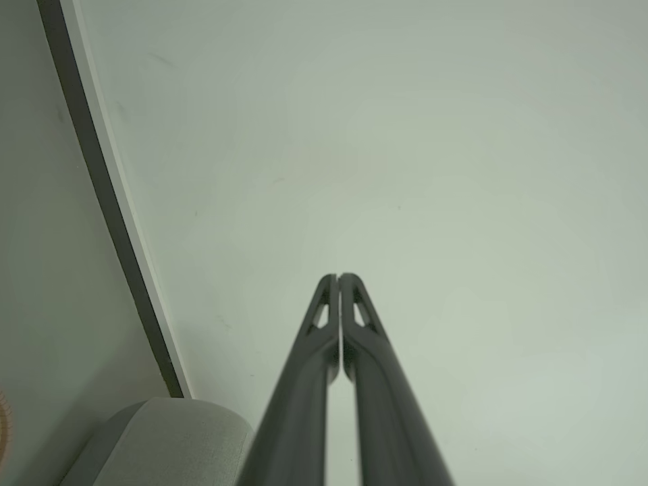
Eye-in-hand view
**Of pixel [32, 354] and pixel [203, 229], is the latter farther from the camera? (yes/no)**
yes

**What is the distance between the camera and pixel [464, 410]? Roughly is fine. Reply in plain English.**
Along the camera's viewing axis, pixel [464, 410] is 0.91 metres out.

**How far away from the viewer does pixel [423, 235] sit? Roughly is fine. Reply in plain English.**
The z-distance from the camera to pixel [423, 235] is 0.68 metres.

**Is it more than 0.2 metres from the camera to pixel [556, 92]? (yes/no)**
yes

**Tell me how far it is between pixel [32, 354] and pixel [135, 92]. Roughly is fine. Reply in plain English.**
Pixel [32, 354] and pixel [135, 92] sit about 0.48 metres from each other.

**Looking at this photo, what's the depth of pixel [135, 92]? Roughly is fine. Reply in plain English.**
In this image, the depth of pixel [135, 92] is roughly 0.59 metres.

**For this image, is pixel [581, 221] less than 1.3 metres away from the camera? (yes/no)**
yes

